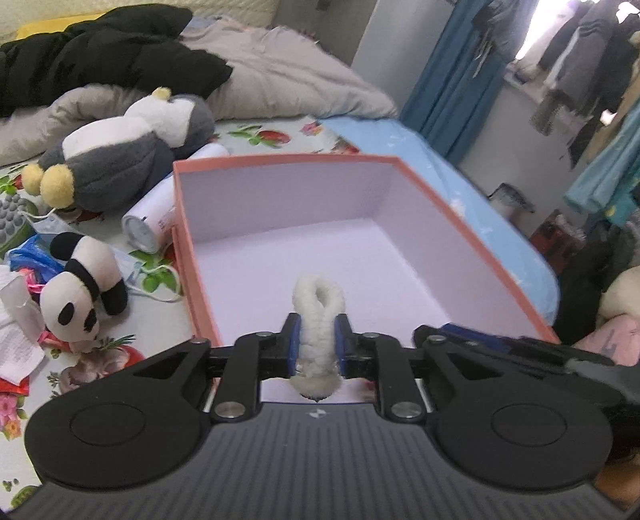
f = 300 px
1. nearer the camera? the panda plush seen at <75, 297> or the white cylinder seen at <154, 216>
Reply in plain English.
Depth-wise, of the panda plush seen at <75, 297> and the white cylinder seen at <154, 216>, the nearer is the panda plush.
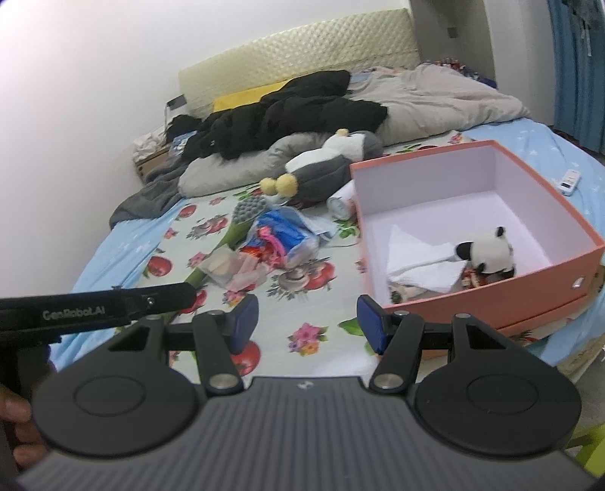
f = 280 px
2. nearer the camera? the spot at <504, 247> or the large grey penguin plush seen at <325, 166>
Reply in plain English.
Depth-wise, of the spot at <504, 247> and the large grey penguin plush seen at <325, 166>, the nearer is the spot at <504, 247>.
